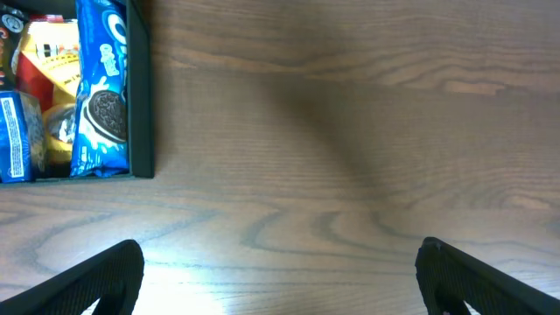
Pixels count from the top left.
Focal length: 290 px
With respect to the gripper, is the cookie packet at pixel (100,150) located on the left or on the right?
Left, no doubt.
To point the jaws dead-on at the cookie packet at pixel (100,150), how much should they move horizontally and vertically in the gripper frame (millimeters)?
It's 149 mm to the left and 22 mm down in the gripper's frame.
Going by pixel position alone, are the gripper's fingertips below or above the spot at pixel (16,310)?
The gripper's fingertips appear above the spot at pixel (16,310) in the picture.
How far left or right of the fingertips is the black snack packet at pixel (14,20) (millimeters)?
Estimate: 258 mm to the left.
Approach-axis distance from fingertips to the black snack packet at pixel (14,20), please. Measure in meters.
It's 0.231 m.
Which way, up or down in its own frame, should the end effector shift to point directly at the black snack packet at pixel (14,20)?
The gripper should go up.
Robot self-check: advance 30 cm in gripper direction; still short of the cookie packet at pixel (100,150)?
no
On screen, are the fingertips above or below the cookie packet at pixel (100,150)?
In the photo, the fingertips are below the cookie packet at pixel (100,150).
